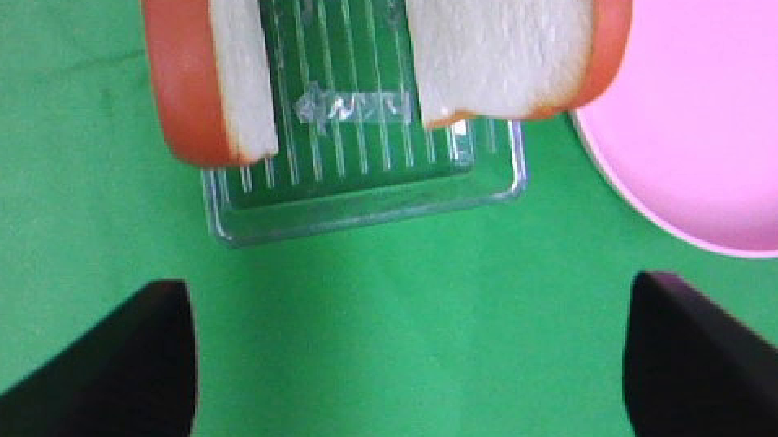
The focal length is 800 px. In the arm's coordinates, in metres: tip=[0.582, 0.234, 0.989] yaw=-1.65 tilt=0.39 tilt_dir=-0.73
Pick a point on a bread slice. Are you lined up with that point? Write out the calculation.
Bread slice: pixel (203, 31)
Spot straight below the gripper: (262, 157)
Gap right in the picture ≈ -0.028 m
Gap up in the picture ≈ 0.050 m
Picture right, in the arm's axes = (cos(yaw), sin(yaw)) = (cos(-1.65), sin(-1.65)) = (-0.079, -0.997)
Picture up, in the arm's axes = (-sin(yaw), cos(yaw)) = (0.997, -0.079)
Move = gap right × picture right + gap up × picture up = -0.028 × (-0.079, -0.997) + 0.050 × (0.997, -0.079) = (0.052, 0.024) m
Goal = tip + move = (0.582, 0.234) + (0.052, 0.024) = (0.634, 0.258) m
Length of the move = √(0.052² + 0.024²) = 0.057 m
Lined up (within 0.02 m)? 0.057 ≥ 0.02, so no
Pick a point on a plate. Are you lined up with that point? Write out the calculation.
Plate: pixel (759, 121)
Spot straight below the gripper: (262, 157)
Gap right in the picture ≈ 0.257 m
Gap up in the picture ≈ 0.018 m
Picture right, in the arm's axes = (cos(yaw), sin(yaw)) = (cos(-1.65), sin(-1.65)) = (-0.079, -0.997)
Picture up, in the arm's axes = (-sin(yaw), cos(yaw)) = (0.997, -0.079)
Move = gap right × picture right + gap up × picture up = 0.257 × (-0.079, -0.997) + 0.018 × (0.997, -0.079) = (-0.002, -0.258) m
Goal = tip + move = (0.582, 0.234) + (-0.002, -0.258) = (0.580, -0.024) m
Length of the move = √((-0.002)² + (-0.258)²) = 0.258 m
Lined up (within 0.02 m)? 0.258 ≥ 0.02, so no
